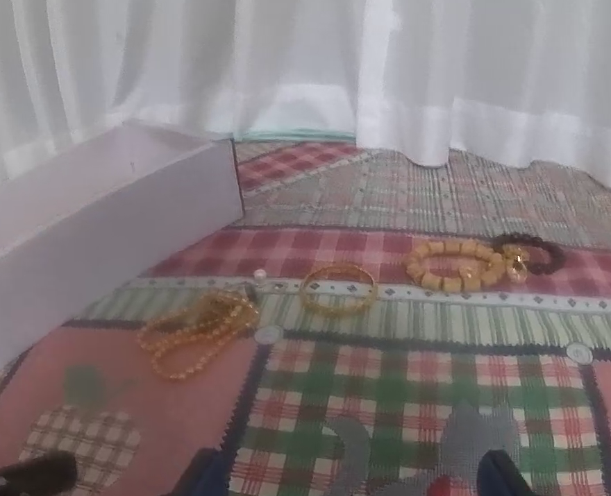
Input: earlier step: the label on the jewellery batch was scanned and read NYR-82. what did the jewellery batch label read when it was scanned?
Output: it read NYR-82
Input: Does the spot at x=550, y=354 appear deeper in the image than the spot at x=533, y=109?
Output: nope
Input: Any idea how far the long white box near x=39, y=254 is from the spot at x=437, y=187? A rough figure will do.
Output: 47 centimetres
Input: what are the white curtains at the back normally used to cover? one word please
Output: windows
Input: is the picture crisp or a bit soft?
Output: it's a bit soft and grainy, with fine details looking blurry.
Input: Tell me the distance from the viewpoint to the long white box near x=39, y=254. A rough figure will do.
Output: 34 centimetres
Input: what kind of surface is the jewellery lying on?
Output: it's lying on a colourful patchwork-style cloth with plaid and striped patches.
